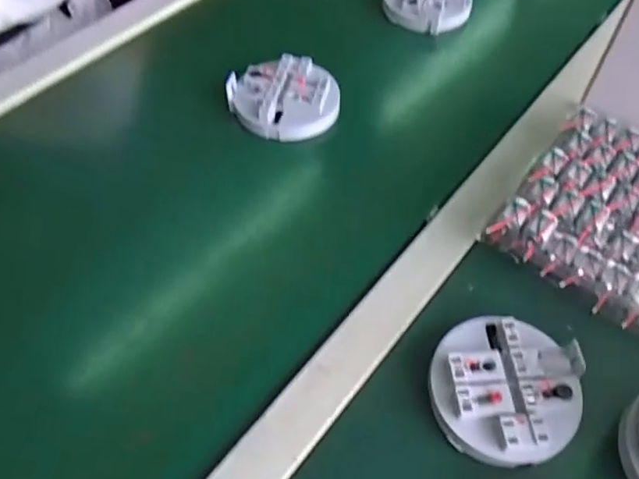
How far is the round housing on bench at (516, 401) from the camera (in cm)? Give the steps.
Endpoints: (429, 391), (583, 392)
Actual size ≈ 10.7 cm
Apparent size = sqrt((583 - 429)^2 + (392 - 391)^2) = 154 px
Focal length ≈ 550 px
Depth = focal length * actual size / apparent size = 550 * 10.7 / 154 = 38.2 cm
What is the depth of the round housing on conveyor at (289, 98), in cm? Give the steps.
Endpoints: (225, 96), (340, 96)
Actual size ≈ 11.4 cm
Apparent size = 340 - 225 = 115 px
Depth = focal length * actual size / apparent size = 550 * 11.4 / 115 = 54.5 cm
